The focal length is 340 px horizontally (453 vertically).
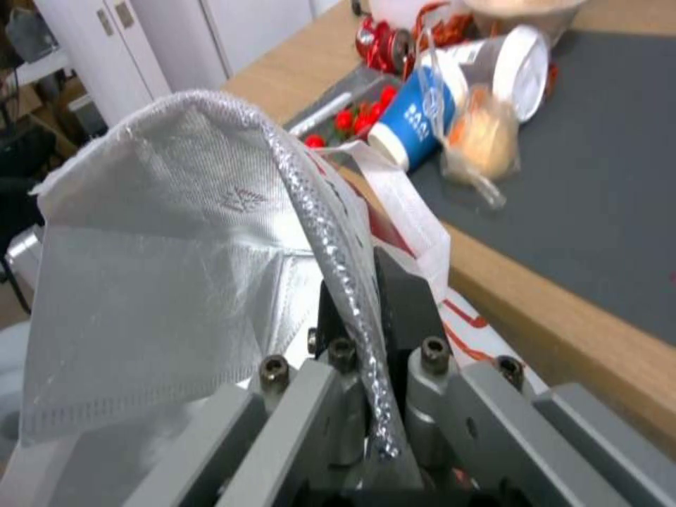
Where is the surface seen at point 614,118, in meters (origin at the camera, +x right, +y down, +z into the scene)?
(0.323, -0.122, 0.398)

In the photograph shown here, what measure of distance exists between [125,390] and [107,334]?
31 mm

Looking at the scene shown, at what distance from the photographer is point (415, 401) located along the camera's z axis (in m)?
0.10

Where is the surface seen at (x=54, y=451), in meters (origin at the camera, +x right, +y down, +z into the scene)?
(-0.171, 0.087, 0.204)

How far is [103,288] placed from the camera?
0.20 meters

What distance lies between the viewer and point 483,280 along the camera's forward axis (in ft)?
1.05

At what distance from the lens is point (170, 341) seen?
0.732 ft

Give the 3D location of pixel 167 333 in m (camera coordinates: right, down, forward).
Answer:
(-0.112, 0.037, 0.222)

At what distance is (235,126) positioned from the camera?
13.4 centimetres

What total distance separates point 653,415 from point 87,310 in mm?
363

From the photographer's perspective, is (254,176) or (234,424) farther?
(254,176)

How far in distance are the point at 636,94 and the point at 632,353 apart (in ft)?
0.97

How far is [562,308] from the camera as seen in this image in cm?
28.2

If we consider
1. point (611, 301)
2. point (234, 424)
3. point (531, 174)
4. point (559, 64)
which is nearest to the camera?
point (234, 424)

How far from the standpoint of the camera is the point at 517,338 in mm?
294

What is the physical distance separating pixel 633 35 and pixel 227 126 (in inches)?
24.38

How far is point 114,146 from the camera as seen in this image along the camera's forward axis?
0.15 metres

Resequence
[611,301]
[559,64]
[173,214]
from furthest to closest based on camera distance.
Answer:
[559,64] > [611,301] > [173,214]

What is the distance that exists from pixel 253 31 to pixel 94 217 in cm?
123.6

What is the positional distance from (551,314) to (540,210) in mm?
102

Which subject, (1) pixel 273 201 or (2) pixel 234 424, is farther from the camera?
(1) pixel 273 201

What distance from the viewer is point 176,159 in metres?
0.16

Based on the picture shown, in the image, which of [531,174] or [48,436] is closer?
[48,436]
